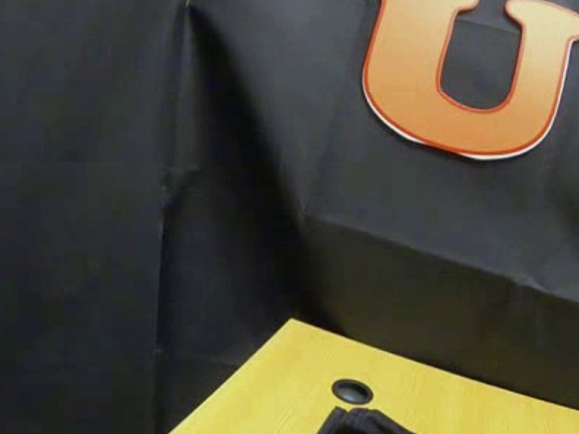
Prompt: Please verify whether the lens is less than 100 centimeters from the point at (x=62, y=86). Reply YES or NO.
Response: YES

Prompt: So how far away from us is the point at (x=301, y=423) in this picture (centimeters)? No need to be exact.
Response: About 44 centimeters.

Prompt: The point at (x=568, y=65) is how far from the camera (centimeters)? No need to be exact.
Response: Roughly 52 centimeters.

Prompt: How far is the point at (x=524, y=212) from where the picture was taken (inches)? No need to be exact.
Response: About 22 inches from the camera.

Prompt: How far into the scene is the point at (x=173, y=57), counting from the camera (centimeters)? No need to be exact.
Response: About 67 centimeters from the camera.

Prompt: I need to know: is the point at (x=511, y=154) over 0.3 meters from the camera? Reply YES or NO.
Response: YES

